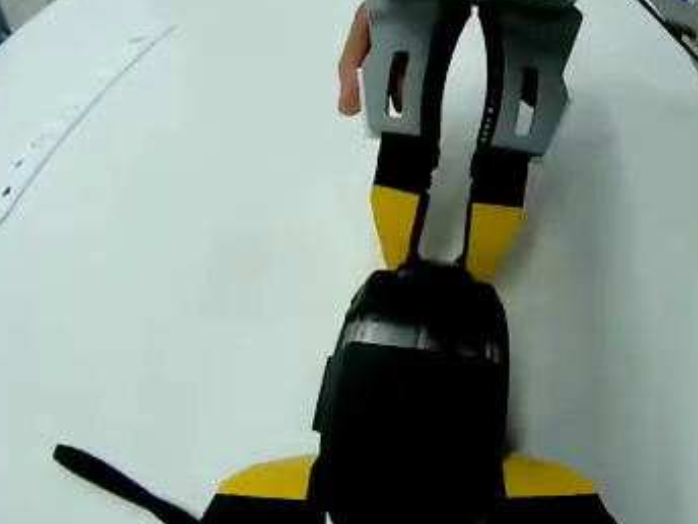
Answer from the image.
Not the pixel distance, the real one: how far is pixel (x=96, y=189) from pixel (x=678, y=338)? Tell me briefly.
Straight-line distance, pixel (x=96, y=189) to pixel (x=678, y=338): 38.6 centimeters.
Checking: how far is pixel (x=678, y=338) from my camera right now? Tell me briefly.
Pixel (x=678, y=338) sits 17.3 centimeters from the camera.
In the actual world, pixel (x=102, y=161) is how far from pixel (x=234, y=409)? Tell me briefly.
The estimated distance from pixel (x=234, y=409) to pixel (x=102, y=161) is 23.3 centimeters.
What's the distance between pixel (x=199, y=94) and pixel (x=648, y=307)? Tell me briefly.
The estimated distance from pixel (x=648, y=307) to pixel (x=199, y=94) is 35.7 centimeters.
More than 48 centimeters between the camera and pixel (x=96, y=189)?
no
